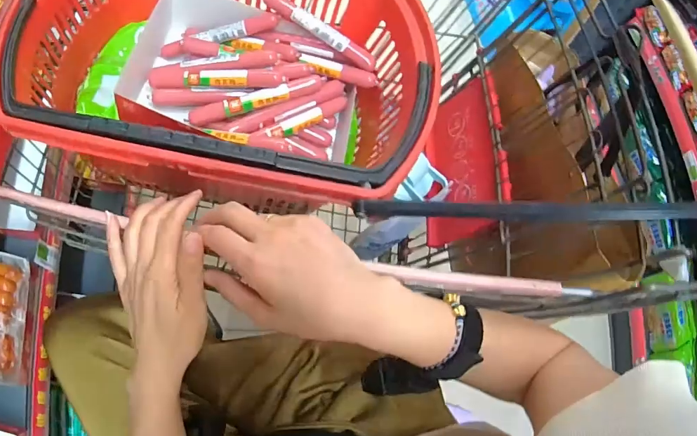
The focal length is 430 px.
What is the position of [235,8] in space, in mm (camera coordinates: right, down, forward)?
(-144, -282, 519)

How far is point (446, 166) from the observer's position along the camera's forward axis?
624 millimetres

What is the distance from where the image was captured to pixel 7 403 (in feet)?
1.527

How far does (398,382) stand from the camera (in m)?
0.342

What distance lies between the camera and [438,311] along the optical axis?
12.43 inches

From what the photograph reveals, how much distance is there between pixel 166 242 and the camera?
313 mm

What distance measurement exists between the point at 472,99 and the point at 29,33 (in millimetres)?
584

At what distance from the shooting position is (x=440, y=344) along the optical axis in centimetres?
30.6

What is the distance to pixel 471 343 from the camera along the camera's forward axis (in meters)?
0.319

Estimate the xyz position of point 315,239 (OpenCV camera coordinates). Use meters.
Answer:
(-0.023, 0.015, 0.304)

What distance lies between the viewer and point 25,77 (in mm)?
351

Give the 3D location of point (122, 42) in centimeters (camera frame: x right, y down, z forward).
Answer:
(-31.9, -25.2, 52.4)

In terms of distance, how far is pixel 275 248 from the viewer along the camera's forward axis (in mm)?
283
